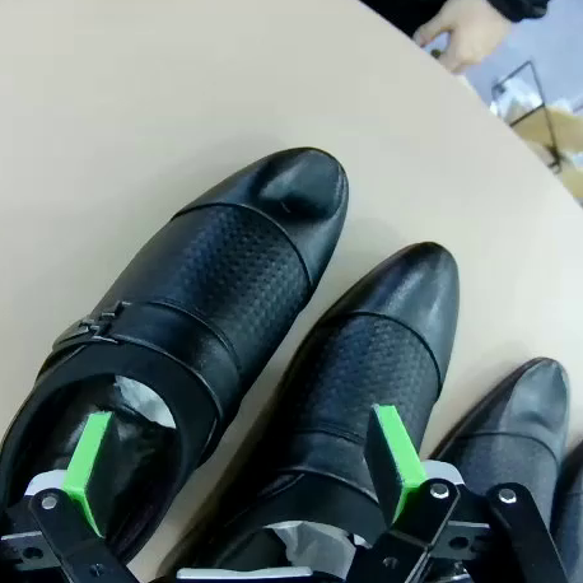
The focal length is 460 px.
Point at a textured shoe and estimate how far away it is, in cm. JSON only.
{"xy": [167, 355], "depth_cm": 17.2}
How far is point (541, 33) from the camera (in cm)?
155.6
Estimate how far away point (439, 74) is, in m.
0.316
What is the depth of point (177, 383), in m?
0.168
